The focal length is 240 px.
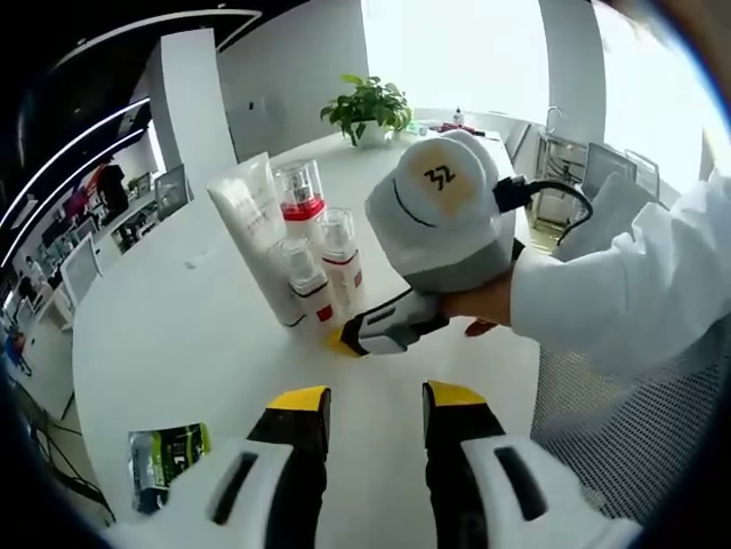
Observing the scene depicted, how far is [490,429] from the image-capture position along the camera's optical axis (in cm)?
6.3

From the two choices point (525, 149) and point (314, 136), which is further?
point (314, 136)

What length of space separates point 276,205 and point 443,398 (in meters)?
0.18

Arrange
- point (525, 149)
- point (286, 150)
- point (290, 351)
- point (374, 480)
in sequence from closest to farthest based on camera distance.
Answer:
point (374, 480) → point (290, 351) → point (525, 149) → point (286, 150)

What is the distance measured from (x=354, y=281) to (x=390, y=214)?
0.13m

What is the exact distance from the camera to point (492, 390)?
0.597 feet

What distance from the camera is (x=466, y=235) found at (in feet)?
0.33

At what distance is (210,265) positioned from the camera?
1.266ft

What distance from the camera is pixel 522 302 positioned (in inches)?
4.34

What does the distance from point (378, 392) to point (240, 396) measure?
5.59 inches

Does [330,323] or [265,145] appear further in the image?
[265,145]

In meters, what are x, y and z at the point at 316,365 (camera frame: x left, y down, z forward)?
(0.052, 0.090, 0.225)

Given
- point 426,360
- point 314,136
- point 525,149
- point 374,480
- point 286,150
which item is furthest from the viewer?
point 286,150

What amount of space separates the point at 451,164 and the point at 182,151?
2.89m

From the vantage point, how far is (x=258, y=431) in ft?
0.22

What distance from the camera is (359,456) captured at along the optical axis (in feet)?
0.51

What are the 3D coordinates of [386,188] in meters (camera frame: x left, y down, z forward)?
(-0.007, -0.038, 0.101)

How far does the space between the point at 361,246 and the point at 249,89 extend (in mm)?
3425

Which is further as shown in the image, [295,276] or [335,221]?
[335,221]

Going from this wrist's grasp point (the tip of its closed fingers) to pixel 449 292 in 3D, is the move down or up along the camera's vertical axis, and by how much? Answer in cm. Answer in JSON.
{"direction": "up", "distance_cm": 4.0}

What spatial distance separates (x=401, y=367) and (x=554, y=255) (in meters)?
0.26

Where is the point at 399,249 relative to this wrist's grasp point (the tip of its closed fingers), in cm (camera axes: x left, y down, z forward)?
(-1.8, -6.4, 0.2)

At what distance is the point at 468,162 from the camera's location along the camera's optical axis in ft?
0.27

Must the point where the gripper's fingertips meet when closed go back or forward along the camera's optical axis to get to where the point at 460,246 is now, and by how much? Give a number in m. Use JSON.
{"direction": "back", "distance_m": 0.020}

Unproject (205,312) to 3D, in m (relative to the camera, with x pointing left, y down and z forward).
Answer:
(0.244, 0.056, 0.294)

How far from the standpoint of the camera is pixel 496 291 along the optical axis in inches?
4.76

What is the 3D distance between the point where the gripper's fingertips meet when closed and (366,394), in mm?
93
